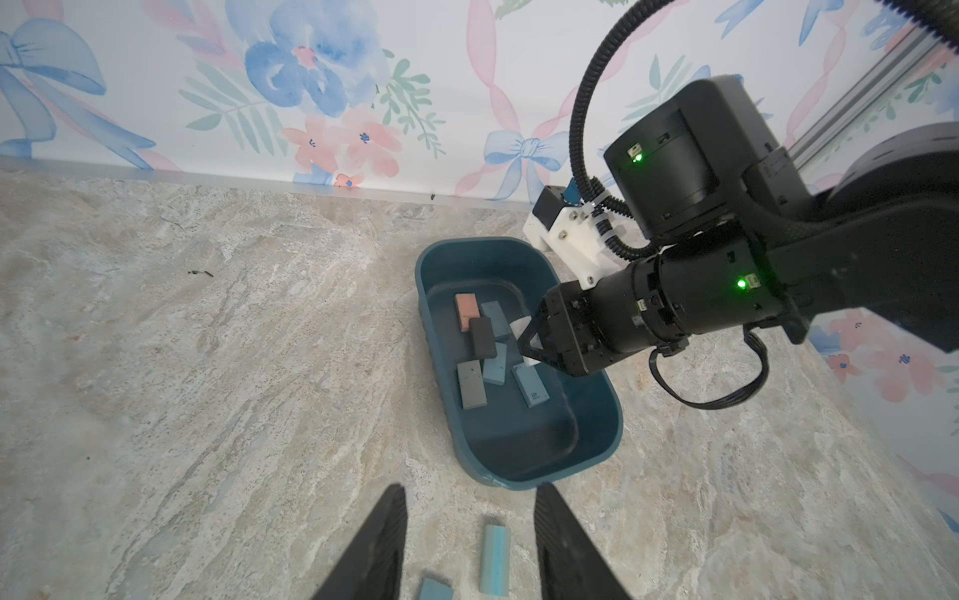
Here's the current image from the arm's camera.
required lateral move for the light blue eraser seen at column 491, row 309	right
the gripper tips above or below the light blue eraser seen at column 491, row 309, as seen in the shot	below
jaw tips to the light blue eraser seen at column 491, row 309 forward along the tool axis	0.295 meters
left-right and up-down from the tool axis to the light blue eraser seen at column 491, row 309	0.022 meters to the right, 0.099 meters down
